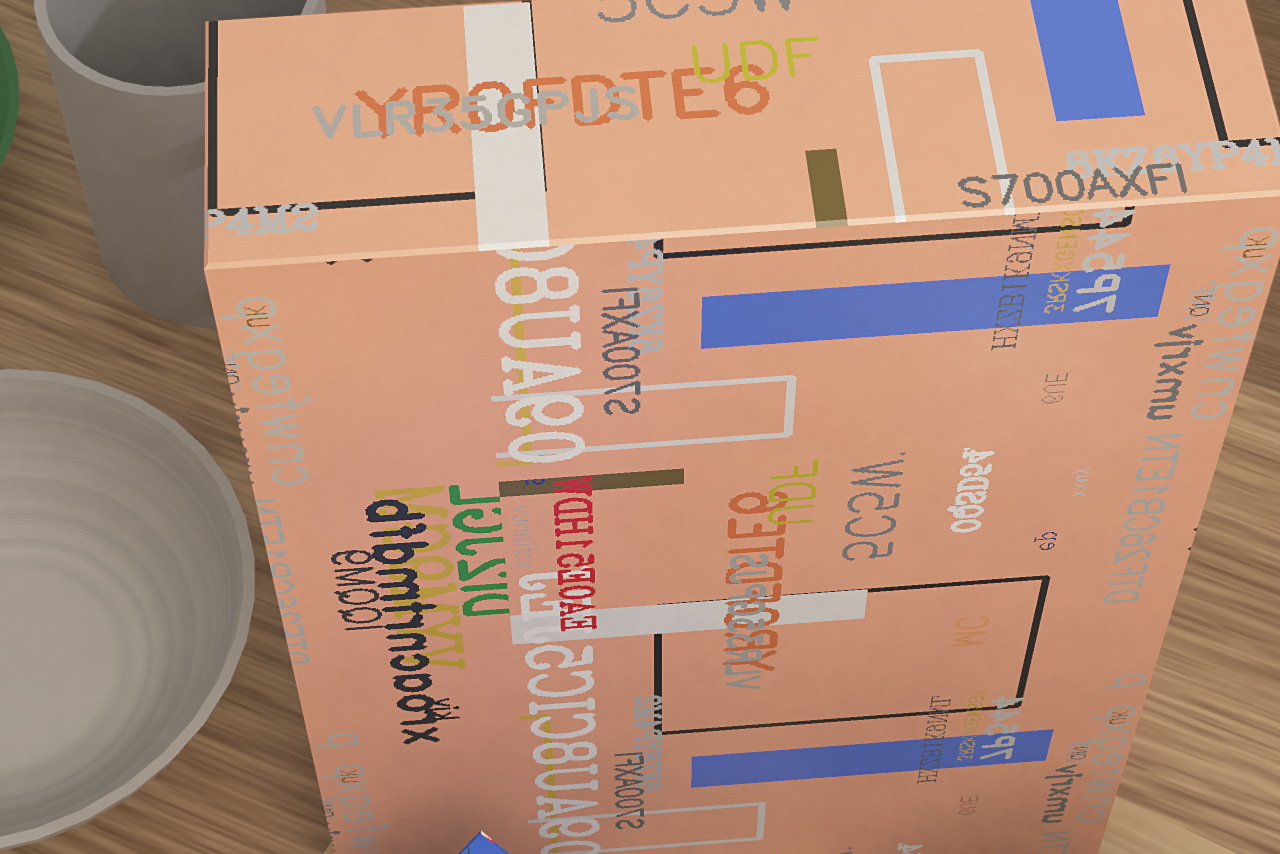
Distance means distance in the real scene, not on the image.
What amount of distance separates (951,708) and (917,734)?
13 millimetres

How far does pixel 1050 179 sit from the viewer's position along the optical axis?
1.599 ft

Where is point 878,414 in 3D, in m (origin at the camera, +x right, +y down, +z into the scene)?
(0.046, -0.002, 0.533)

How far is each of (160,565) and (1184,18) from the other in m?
0.347

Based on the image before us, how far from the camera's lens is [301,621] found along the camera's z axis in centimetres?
57.9

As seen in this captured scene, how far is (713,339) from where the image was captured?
1.666 ft

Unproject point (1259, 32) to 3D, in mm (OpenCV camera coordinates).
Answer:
(443, -282, 1994)

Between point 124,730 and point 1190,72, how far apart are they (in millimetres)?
354

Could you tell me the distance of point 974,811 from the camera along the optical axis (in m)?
0.681

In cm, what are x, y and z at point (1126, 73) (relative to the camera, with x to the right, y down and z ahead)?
(8.7, -6.4, 50.1)

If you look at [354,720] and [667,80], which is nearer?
[667,80]

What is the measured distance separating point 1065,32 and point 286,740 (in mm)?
320

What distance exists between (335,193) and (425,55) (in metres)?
0.035

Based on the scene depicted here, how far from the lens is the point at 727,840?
0.683 meters

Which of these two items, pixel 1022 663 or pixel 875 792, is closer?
pixel 1022 663

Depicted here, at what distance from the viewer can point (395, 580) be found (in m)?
0.568

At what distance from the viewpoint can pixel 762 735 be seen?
2.094 feet

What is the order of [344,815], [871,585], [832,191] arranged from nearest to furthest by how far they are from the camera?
1. [832,191]
2. [871,585]
3. [344,815]

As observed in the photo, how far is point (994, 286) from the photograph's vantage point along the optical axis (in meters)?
0.501

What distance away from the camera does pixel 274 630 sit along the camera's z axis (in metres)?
0.748

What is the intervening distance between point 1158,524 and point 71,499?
12.51 inches

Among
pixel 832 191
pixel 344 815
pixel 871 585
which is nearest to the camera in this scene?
pixel 832 191

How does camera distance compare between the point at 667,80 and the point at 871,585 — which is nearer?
the point at 667,80
